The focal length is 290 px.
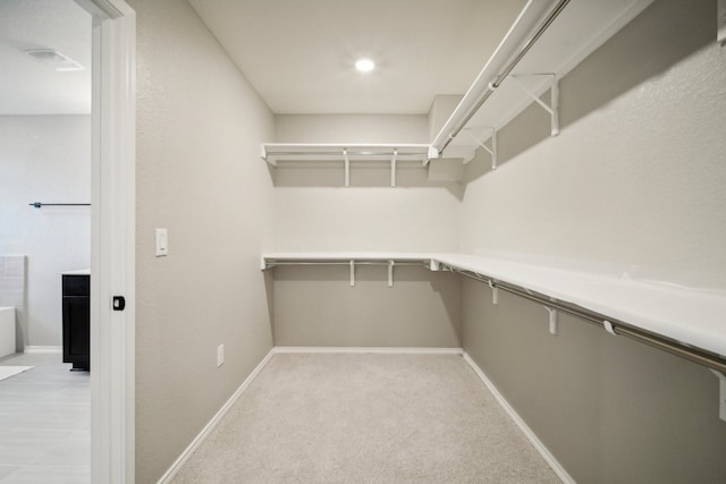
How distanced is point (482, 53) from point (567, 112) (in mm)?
918

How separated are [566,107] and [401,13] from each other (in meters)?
0.98

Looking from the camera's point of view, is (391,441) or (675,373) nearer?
(675,373)

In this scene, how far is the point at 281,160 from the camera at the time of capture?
9.24 feet

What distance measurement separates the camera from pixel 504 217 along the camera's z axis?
1912 mm

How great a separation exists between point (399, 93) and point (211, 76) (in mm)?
1423

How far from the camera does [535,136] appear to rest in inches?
59.7

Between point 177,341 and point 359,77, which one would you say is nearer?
point 177,341

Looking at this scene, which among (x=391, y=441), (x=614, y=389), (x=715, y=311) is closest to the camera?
(x=715, y=311)

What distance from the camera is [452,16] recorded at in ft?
5.21

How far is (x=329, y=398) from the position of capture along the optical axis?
2.03 metres

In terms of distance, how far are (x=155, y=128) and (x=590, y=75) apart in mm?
1809

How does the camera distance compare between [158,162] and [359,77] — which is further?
[359,77]

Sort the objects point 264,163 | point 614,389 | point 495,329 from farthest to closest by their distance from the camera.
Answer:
point 264,163
point 495,329
point 614,389

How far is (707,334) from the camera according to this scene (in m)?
0.45

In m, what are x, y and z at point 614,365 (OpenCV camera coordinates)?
(0.92, 0.45, 1.06)

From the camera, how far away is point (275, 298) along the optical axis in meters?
2.87

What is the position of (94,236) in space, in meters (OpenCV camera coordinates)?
(-1.00, -0.02, 1.09)

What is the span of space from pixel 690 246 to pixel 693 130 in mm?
316

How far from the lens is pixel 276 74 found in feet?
7.07

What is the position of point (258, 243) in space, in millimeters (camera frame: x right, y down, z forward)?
(-886, 10, 2459)

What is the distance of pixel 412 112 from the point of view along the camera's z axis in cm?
282

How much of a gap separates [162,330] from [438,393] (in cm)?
178
